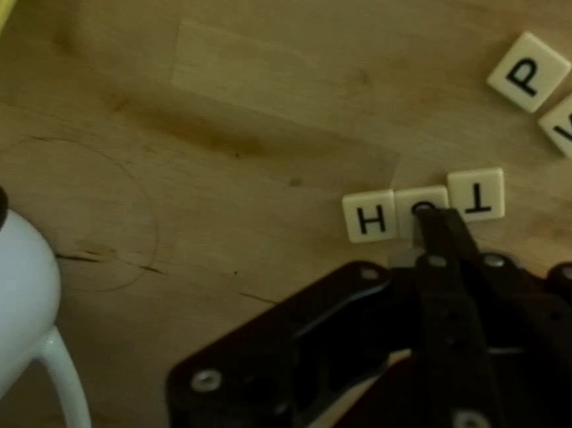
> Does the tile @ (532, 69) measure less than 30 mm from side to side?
Yes.
